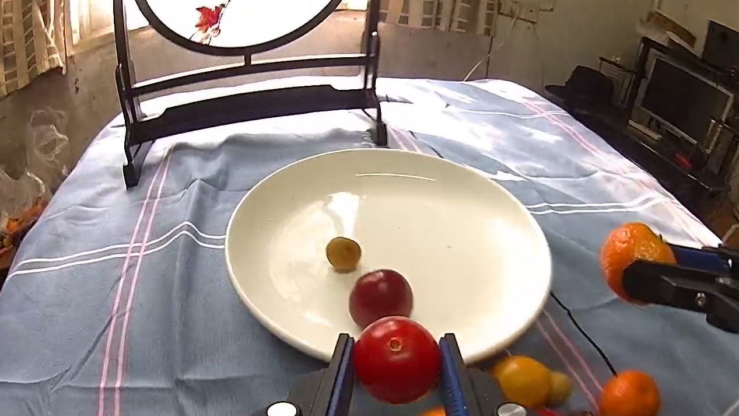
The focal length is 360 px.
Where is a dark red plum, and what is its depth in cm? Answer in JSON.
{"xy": [381, 295], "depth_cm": 21.5}
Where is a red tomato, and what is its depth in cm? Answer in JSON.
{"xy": [397, 359], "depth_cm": 10.4}
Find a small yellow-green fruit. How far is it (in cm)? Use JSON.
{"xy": [343, 253], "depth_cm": 26.2}
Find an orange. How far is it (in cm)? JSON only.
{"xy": [633, 256], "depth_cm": 13.7}
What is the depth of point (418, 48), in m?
1.09
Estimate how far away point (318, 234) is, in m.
0.30
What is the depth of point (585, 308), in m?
0.27
